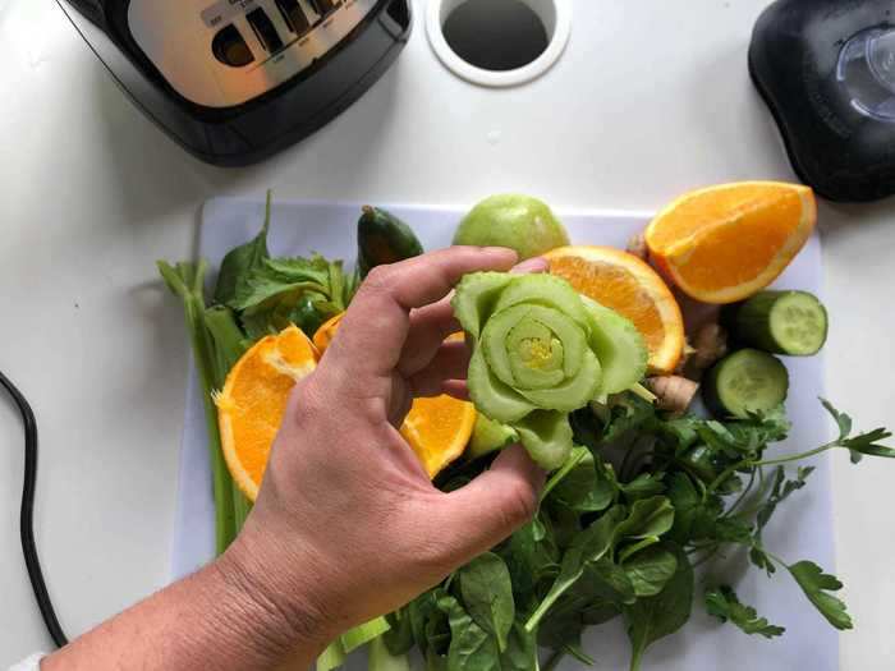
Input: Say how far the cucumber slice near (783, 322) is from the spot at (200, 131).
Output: 39.4 cm
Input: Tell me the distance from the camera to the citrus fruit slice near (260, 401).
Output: 80.8 cm
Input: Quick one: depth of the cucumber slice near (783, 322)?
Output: 81.9 cm
